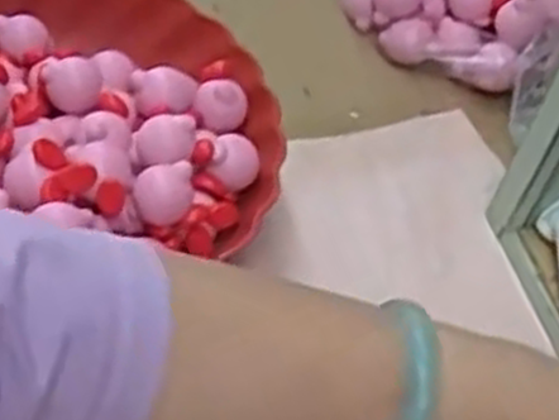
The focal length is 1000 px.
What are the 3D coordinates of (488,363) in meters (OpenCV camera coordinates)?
(0.077, 0.057, 0.377)

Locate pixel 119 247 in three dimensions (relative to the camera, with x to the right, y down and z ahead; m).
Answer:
(-0.053, 0.012, 0.327)

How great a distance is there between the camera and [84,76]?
1.717 feet

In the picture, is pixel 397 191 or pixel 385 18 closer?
pixel 397 191

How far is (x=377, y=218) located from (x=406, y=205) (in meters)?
0.03

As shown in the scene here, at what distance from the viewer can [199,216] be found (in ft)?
1.58

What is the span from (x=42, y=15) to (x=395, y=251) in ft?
0.80

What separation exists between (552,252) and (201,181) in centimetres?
18.7

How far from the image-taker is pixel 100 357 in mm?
301

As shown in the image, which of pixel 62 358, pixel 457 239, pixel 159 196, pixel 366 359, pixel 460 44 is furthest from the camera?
pixel 460 44

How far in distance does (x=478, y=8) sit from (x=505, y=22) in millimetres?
31

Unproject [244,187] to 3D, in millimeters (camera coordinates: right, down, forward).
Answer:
(-18, -11, 511)

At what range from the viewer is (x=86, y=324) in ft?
0.98

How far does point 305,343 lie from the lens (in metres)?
0.34

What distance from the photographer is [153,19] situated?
1.885 ft

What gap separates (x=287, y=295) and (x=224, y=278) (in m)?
0.02

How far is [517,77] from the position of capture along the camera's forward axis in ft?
2.03

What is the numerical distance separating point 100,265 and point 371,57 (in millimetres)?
370

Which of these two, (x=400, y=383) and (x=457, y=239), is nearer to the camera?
(x=400, y=383)

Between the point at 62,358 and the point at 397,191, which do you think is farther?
the point at 397,191

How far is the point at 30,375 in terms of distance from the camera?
0.952 feet

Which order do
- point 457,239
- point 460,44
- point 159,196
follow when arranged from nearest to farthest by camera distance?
point 159,196 < point 457,239 < point 460,44

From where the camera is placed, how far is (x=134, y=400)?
0.31m
